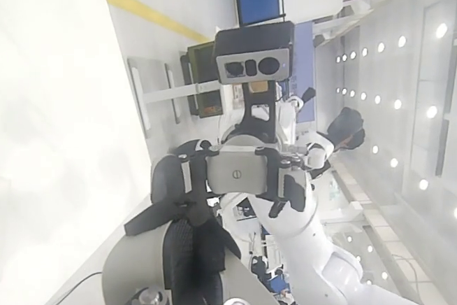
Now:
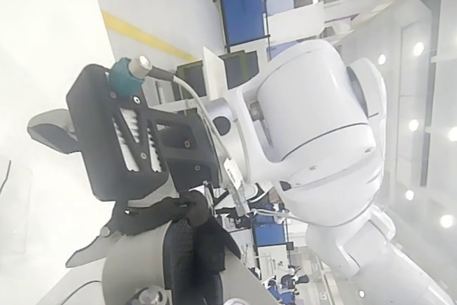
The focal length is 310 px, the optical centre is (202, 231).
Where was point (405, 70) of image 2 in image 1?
[426, 53]
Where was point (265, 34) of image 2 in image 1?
[281, 13]
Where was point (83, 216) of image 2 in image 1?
[77, 222]
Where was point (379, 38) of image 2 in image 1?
[399, 18]
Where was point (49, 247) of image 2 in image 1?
[37, 262]
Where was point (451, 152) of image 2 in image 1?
out of view
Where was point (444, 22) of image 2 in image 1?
out of view
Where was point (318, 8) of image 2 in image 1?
out of view
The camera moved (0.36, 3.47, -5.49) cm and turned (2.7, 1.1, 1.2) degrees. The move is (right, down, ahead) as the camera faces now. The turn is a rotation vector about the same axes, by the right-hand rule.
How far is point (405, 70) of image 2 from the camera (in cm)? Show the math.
Match in image 1: (426, 53)
Lens distortion: small
Corrected for the turn = (426, 53) rotated by (-2.7, -1.1, -1.2) degrees = (408, 70)
Disparity in x = 408 - 405 = 3 px, too small to triangulate
Estimated depth ≈ 544.7 cm
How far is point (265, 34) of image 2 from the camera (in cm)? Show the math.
Match in image 1: (281, 13)
Lens distortion: small
Corrected for the turn = (281, 13) rotated by (-2.7, -1.1, -1.2) degrees = (268, 34)
Disparity in x = 268 - 265 = 3 px, too small to triangulate
Estimated depth ≈ 536.0 cm
